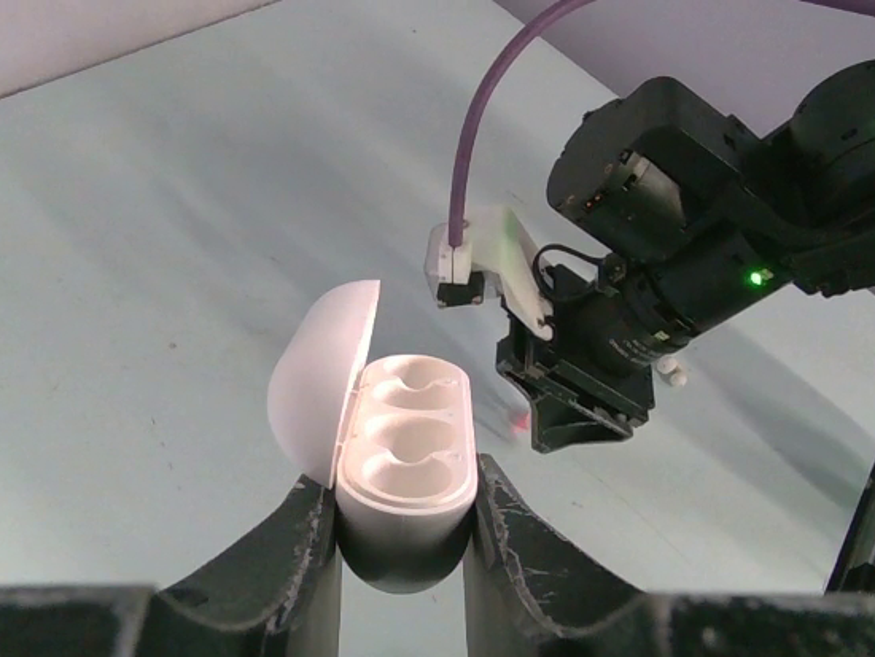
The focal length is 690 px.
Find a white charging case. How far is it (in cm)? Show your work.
Location: (371, 422)
Opposite edges: (313, 306), (458, 558)
Size in pixels = √((458 - 313)² + (558 - 306)²) = 291 px
True size ≈ 5.4 cm
Depth = focal length · true size / size in pixels = 690 · 5.4 / 291 = 12.8 cm
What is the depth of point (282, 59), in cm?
63.0
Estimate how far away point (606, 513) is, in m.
0.484
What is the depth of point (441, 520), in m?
0.109
